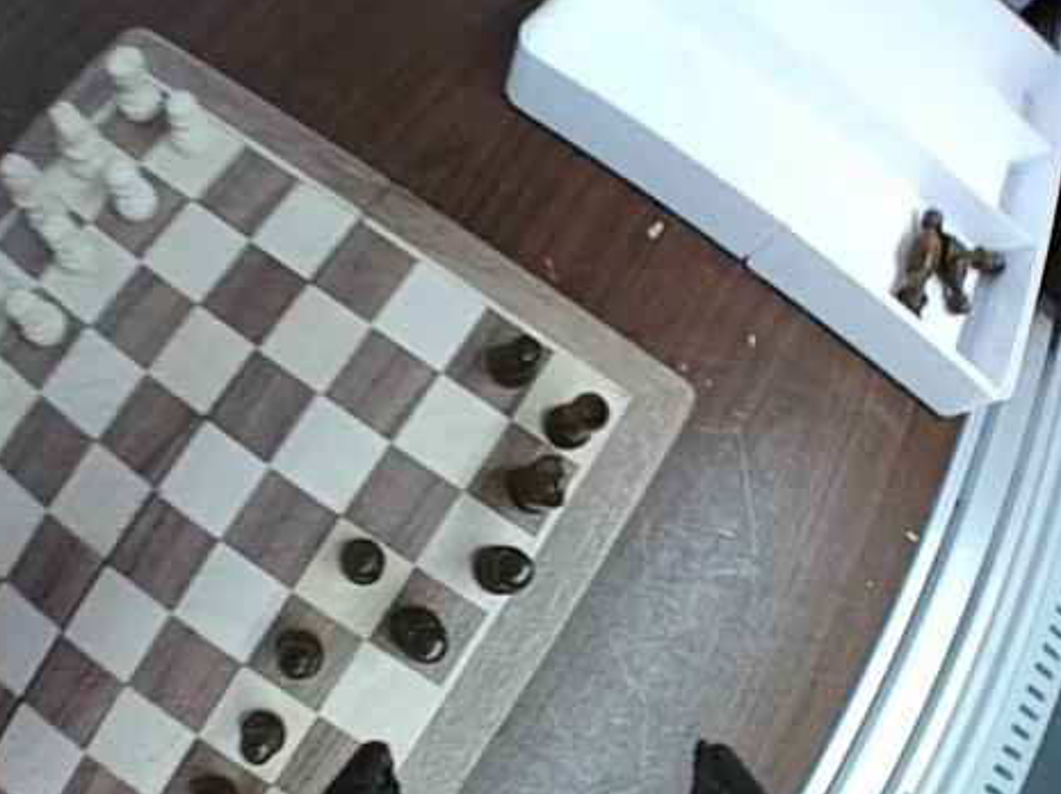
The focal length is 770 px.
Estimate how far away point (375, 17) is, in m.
0.331
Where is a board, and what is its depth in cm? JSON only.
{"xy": [268, 393], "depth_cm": 25.5}
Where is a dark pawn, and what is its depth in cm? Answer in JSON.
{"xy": [500, 566], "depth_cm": 24.8}
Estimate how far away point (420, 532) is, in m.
0.255
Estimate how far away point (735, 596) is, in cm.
29.8
